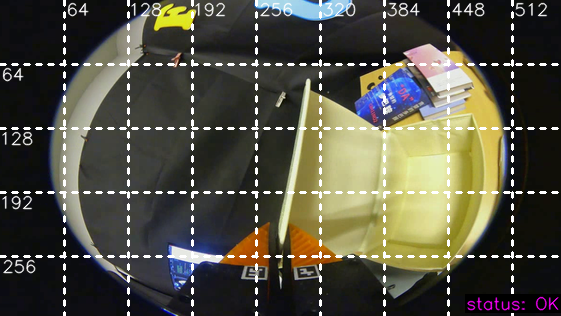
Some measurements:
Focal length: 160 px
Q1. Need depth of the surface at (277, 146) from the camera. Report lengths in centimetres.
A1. 83.5 cm

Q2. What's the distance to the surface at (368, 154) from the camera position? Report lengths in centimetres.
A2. 23.1 cm

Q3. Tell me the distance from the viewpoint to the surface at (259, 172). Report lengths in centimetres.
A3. 80.0 cm

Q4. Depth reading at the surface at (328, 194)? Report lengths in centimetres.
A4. 18.0 cm

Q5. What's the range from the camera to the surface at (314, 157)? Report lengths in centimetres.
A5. 18.0 cm

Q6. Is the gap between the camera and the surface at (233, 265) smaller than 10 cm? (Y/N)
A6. Y

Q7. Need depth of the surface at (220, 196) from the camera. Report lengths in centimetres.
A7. 72.5 cm

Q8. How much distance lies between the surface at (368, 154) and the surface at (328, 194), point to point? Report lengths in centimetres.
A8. 11.7 cm

